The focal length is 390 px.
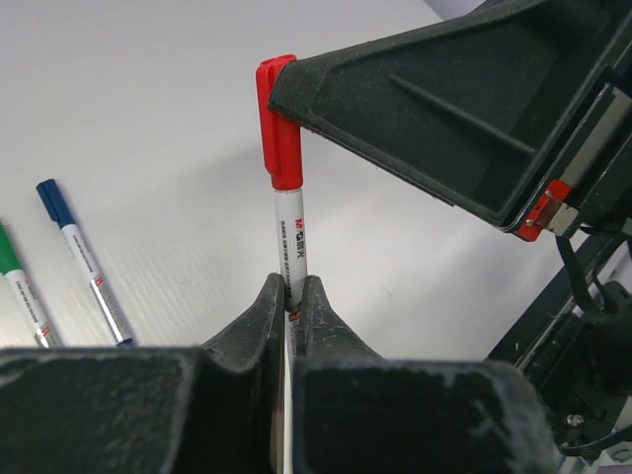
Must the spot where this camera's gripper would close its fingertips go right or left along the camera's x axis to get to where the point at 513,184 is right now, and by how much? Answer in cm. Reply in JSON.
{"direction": "right", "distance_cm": 5.8}

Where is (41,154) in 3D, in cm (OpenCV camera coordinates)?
(-20.7, -6.4, 29.0)

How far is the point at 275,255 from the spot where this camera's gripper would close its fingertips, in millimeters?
170

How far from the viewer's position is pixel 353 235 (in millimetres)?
349

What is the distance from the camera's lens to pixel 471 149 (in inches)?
4.74

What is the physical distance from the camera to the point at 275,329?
94 millimetres

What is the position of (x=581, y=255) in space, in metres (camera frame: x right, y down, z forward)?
(0.308, 0.018, 0.442)

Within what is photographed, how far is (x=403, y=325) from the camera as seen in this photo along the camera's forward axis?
0.325m

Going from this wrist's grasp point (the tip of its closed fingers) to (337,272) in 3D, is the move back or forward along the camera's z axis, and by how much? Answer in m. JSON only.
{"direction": "forward", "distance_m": 0.178}

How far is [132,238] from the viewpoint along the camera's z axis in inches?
11.18

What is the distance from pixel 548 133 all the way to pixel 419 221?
0.901 ft

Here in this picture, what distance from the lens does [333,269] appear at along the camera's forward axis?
327 mm

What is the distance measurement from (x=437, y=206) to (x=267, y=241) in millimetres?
189

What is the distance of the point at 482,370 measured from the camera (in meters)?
0.033

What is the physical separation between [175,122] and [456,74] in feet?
0.943

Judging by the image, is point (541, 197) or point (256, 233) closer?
point (541, 197)

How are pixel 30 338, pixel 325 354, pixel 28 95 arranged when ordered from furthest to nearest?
pixel 28 95 > pixel 30 338 > pixel 325 354

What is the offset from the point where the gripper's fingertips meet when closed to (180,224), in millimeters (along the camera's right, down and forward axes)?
(-106, -30, 151)

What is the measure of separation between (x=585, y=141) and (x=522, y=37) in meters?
0.036

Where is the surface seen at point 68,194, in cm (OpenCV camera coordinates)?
(-18.2, -3.4, 28.3)

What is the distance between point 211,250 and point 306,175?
0.118m

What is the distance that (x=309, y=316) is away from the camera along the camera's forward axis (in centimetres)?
10.1

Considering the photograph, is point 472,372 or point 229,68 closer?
point 472,372

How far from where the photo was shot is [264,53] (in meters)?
0.420

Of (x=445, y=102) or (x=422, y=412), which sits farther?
(x=445, y=102)

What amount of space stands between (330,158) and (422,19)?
341 millimetres

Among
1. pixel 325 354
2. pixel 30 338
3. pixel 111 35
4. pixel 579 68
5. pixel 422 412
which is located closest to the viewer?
pixel 422 412
